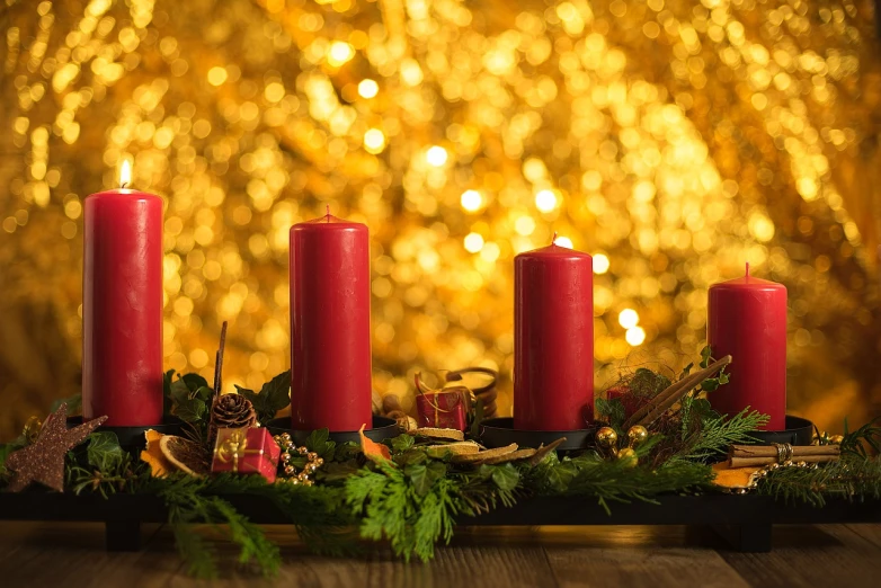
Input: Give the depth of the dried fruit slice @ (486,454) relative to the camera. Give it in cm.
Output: 104.3 centimetres
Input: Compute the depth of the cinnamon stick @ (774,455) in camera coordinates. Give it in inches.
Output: 42.2 inches
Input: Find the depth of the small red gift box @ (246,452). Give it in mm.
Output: 1024 millimetres
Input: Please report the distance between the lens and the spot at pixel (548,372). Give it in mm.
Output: 1096 millimetres
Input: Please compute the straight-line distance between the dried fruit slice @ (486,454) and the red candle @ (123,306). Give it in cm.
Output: 29.9 centimetres
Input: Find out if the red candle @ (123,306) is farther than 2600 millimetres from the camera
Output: no
